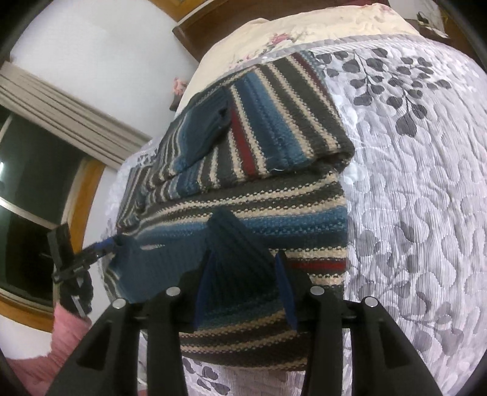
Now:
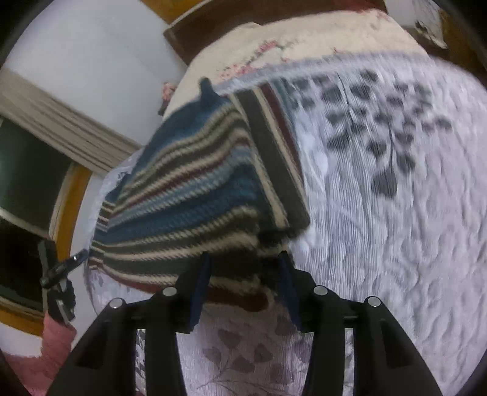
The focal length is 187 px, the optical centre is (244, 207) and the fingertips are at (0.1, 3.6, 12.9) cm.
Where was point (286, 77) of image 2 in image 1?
[311, 51]
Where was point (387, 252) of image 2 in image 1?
[420, 179]
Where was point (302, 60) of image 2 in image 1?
[321, 40]
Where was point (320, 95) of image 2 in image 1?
[341, 66]
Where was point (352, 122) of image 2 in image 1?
[371, 85]
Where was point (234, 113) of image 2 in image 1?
[272, 77]
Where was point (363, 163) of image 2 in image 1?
[387, 113]
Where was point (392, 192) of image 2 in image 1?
[413, 131]
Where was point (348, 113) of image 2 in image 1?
[367, 78]
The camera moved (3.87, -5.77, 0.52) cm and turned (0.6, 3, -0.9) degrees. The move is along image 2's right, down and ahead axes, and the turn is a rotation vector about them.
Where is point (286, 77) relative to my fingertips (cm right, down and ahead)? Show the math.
Match in image 1: (311, 51)
Lens distortion: too large to triangulate
Depth by eye ≈ 19.7 cm
Right of the camera ≈ 5.5 cm
Down from the camera ≈ -17.1 cm
Offset = (right, down, depth) − fingertips = (5.5, -17.1, 19.7) − (0.1, 3.6, 12.9) = (5.4, -20.7, 6.8) cm
Between the fingers? no
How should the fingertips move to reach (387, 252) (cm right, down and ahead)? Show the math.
Match in image 1: (420, 179)
Lens distortion: too large to triangulate
Depth by eye ≈ 11.2 cm
Right of the camera ≈ 11.2 cm
Down from the camera ≈ 3.6 cm
Offset = (right, down, depth) − fingertips = (11.2, 3.6, 11.2) − (0.1, 3.6, 12.9) = (11.1, 0.0, -1.7) cm
Between the fingers? no
